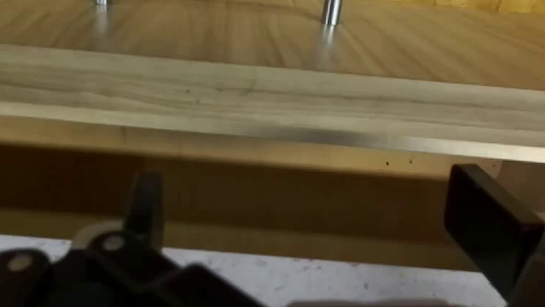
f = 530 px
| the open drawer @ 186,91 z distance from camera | 17.8 centimetres |
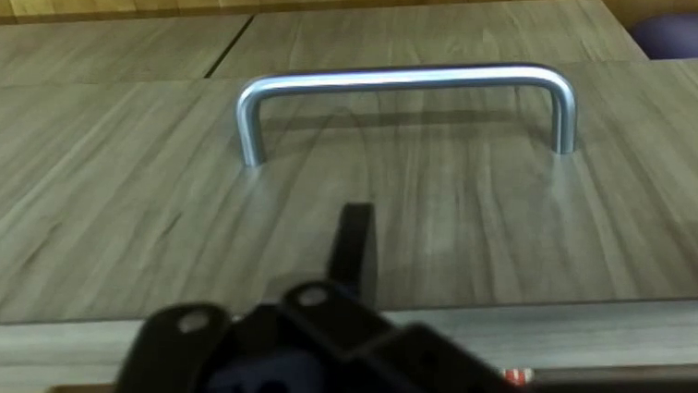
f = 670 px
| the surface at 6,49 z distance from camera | 82.0 centimetres |
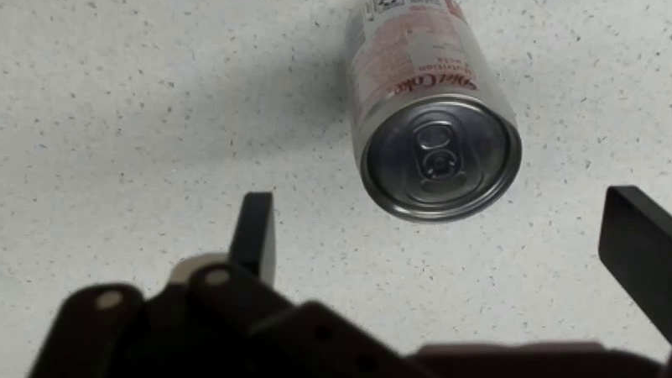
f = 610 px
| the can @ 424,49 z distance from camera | 21.1 centimetres |
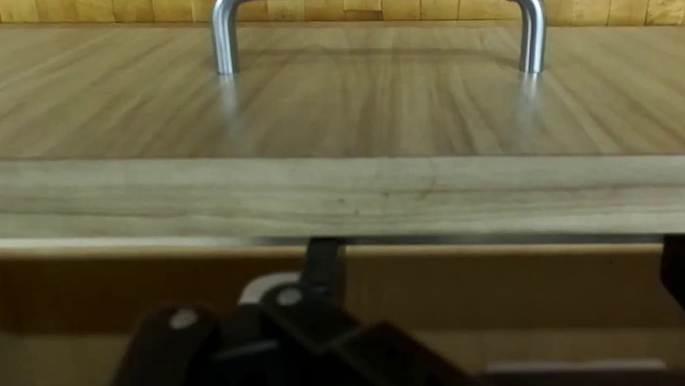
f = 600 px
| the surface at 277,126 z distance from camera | 15.7 centimetres |
